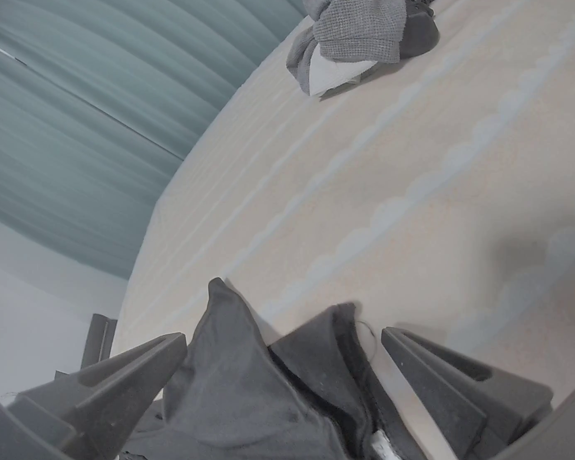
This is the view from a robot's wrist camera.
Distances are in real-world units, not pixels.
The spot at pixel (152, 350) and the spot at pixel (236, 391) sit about 10 cm from each other.
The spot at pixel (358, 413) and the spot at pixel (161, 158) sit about 163 cm from each other.
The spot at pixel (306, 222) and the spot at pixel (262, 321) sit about 9 cm from each other.
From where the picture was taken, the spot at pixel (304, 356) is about 11 cm away.
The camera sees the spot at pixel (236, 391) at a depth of 13 cm.
